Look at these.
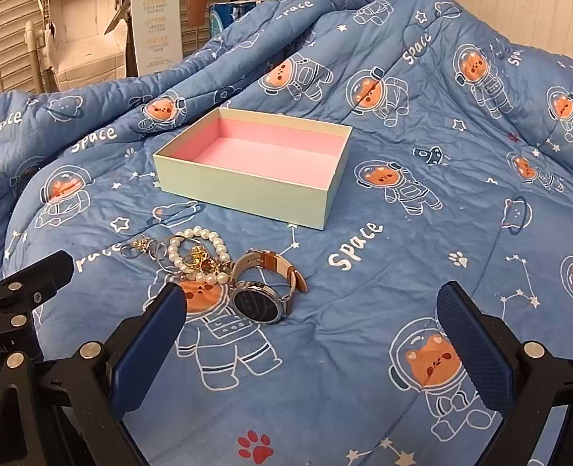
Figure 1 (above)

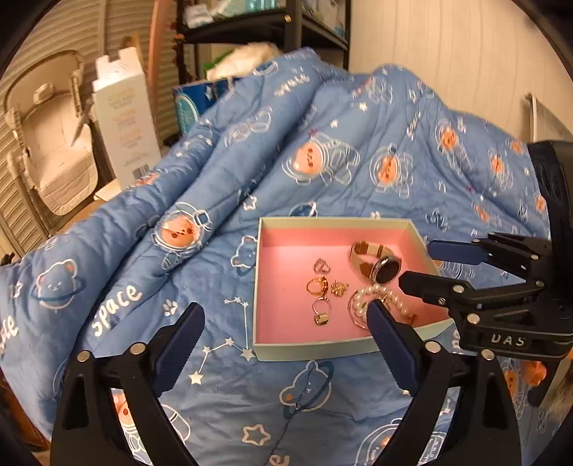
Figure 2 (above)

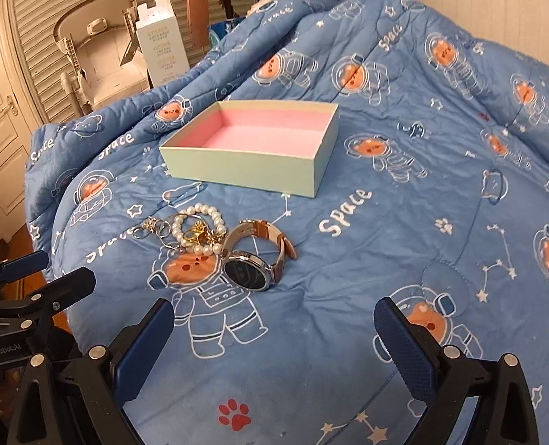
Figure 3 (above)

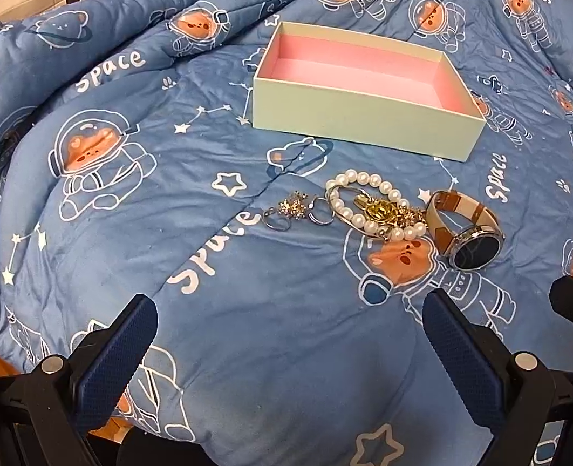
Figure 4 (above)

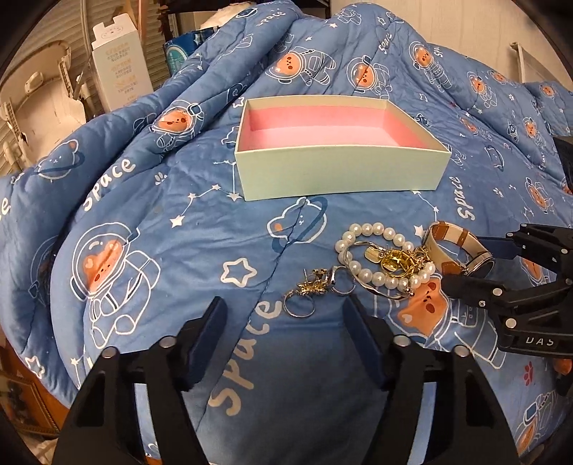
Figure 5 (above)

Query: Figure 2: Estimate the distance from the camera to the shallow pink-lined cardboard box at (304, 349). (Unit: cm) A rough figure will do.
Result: 16 cm
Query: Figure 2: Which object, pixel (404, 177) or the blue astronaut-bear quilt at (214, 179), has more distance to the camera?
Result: pixel (404, 177)
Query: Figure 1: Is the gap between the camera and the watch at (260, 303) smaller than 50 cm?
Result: yes
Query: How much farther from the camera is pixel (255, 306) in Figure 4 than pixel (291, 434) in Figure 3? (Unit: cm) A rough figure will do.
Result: 6 cm
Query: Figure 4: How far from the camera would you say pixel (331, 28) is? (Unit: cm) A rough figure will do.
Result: 31 cm
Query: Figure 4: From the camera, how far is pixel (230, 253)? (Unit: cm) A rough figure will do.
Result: 19 cm
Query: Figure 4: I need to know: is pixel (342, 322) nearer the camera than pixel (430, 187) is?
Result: yes
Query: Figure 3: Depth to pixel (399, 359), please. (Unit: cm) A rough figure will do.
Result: 8 cm
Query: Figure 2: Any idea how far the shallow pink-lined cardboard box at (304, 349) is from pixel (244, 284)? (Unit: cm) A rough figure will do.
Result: 11 cm
